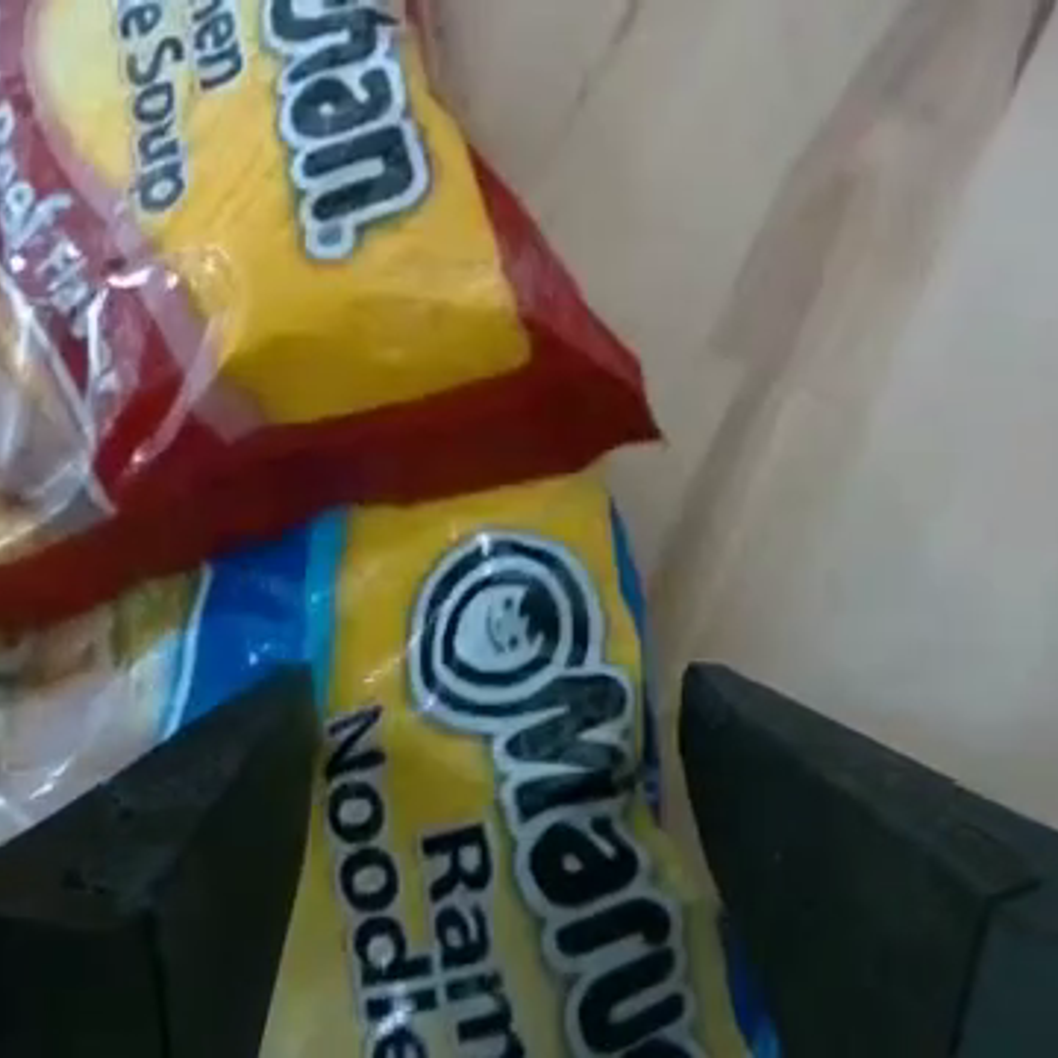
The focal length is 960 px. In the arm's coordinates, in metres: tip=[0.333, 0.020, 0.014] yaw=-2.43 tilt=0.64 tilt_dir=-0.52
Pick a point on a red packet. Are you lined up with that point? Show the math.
Red packet: pixel (201, 265)
Spot straight below the gripper: (501, 703)
Error right in the picture ≈ -0.029 m
Error up in the picture ≈ 0.049 m
Picture right, in the arm's axes = (cos(yaw), sin(yaw)) = (cos(-2.43), sin(-2.43)) = (-0.757, -0.653)
Picture up, in the arm's axes = (-sin(yaw), cos(yaw)) = (0.653, -0.757)
Move = error right × picture right + error up × picture up = -0.029 × (-0.757, -0.653) + 0.049 × (0.653, -0.757) = (0.054, -0.018) m
Target = tip + move = (0.333, 0.020) + (0.054, -0.018) = (0.387, 0.002) m
Distance to move = √(0.054² + (-0.018)²) = 0.057 m
Lined up (within 0.02 m)? 0.057 ≥ 0.02, so no
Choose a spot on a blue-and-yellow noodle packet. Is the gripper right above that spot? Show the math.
Blue-and-yellow noodle packet: pixel (492, 794)
Spot straight below the gripper: (501, 703)
Error right in the picture ≈ 0.001 m
Error up in the picture ≈ -0.010 m
Picture right, in the arm's axes = (cos(yaw), sin(yaw)) = (cos(-2.43), sin(-2.43)) = (-0.757, -0.653)
Picture up, in the arm's axes = (-sin(yaw), cos(yaw)) = (0.653, -0.757)
Move = error right × picture right + error up × picture up = 0.001 × (-0.757, -0.653) + (-0.010) × (0.653, -0.757) = (-0.007, 0.007) m
Target = tip + move = (0.333, 0.020) + (-0.007, 0.007) = (0.326, 0.027) m
Distance to move = √((-0.007)² + 0.007²) = 0.010 m
Lined up (within 0.02 m)? 0.010 < 0.02, so yes
